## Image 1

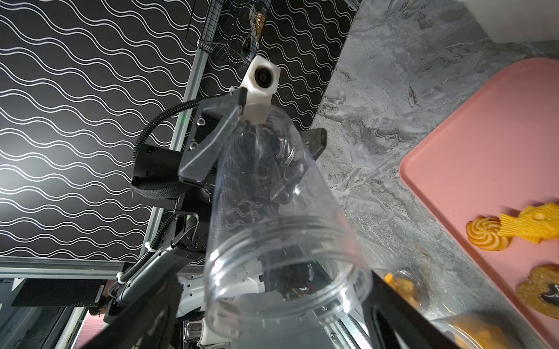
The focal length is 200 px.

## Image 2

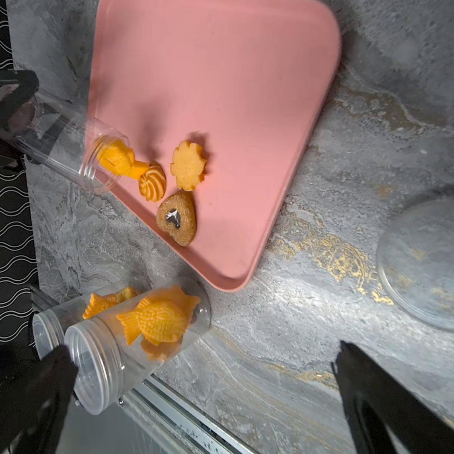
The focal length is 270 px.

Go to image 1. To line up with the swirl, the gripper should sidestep right.
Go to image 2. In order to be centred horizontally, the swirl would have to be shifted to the right.
